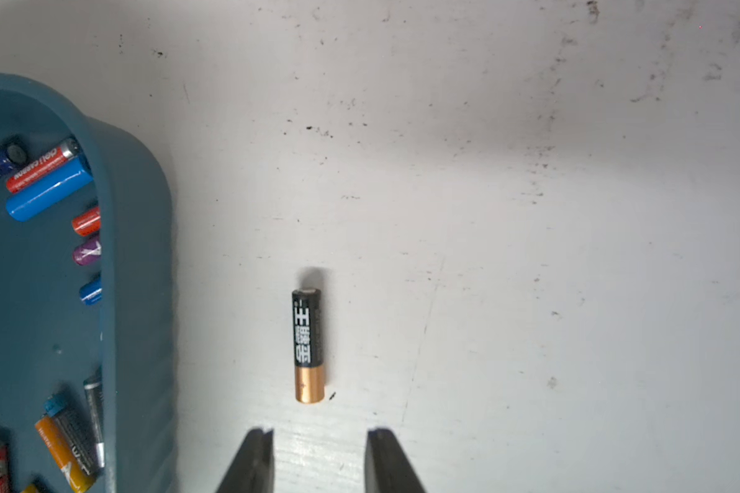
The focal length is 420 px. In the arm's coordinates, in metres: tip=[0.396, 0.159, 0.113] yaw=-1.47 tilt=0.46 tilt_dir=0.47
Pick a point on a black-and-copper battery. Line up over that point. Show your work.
Black-and-copper battery: at (305, 298)
Going straight down, the gripper lands at: (351, 322)
Gap right in the picture ≈ -0.020 m
Gap up in the picture ≈ 0.012 m
Picture right, in the arm's axes = (cos(yaw), sin(yaw)) = (cos(-1.47), sin(-1.47)) = (0.101, -0.995)
Picture up, in the arm's axes = (-sin(yaw), cos(yaw)) = (0.995, 0.101)
Move = gap right × picture right + gap up × picture up = -0.020 × (0.101, -0.995) + 0.012 × (0.995, 0.101) = (0.010, 0.021) m
New position = tip + move = (0.396, 0.159) + (0.010, 0.021) = (0.406, 0.180) m
Distance to move = √(0.010² + 0.021²) = 0.023 m
Lined up before moving (within 0.02 m)? 0.023 ≥ 0.02, so no
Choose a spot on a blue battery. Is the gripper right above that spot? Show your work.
Blue battery: at (4, 161)
Going straight down, the gripper lands at: (351, 322)
Gap right in the picture ≈ -0.177 m
Gap up in the picture ≈ 0.072 m
Picture right, in the arm's axes = (cos(yaw), sin(yaw)) = (cos(-1.47), sin(-1.47)) = (0.101, -0.995)
Picture up, in the arm's axes = (-sin(yaw), cos(yaw)) = (0.995, 0.101)
Move = gap right × picture right + gap up × picture up = -0.177 × (0.101, -0.995) + 0.072 × (0.995, 0.101) = (0.054, 0.183) m
New position = tip + move = (0.396, 0.159) + (0.054, 0.183) = (0.450, 0.342) m
Distance to move = √(0.054² + 0.183²) = 0.191 m
Lined up (within 0.02 m)? 0.191 ≥ 0.02, so no
